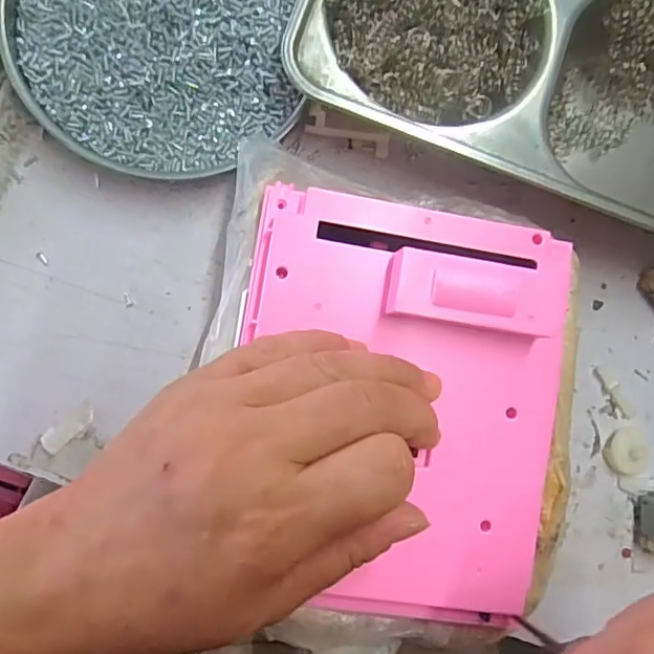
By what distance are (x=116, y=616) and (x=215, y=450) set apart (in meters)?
0.06

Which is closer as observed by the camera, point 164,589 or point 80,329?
point 164,589

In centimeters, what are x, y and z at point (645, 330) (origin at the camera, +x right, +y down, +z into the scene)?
(16.2, 0.2, 30.5)

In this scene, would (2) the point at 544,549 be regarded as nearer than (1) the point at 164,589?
No

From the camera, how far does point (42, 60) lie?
257 millimetres

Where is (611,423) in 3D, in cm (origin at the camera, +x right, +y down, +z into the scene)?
(14.2, 4.8, 30.0)

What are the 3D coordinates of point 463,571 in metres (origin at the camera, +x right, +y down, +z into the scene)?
(0.052, 0.093, 0.228)

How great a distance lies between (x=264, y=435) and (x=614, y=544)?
21.7cm

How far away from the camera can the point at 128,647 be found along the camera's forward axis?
17.7cm

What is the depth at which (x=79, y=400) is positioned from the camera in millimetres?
269

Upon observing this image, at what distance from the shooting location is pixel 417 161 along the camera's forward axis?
0.29 m

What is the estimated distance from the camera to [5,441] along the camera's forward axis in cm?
26.4

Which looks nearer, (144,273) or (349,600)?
(349,600)

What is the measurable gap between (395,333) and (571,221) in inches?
5.19

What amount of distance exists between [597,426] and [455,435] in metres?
0.11

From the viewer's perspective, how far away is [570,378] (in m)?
0.26

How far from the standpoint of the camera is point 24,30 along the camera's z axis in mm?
258

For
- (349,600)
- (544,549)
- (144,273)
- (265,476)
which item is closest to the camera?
(265,476)

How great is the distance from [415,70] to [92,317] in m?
0.18

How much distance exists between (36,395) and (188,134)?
135 millimetres

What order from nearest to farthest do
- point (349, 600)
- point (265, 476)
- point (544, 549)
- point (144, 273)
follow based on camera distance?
1. point (265, 476)
2. point (349, 600)
3. point (544, 549)
4. point (144, 273)

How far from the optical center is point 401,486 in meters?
0.17

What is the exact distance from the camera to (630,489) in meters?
0.30
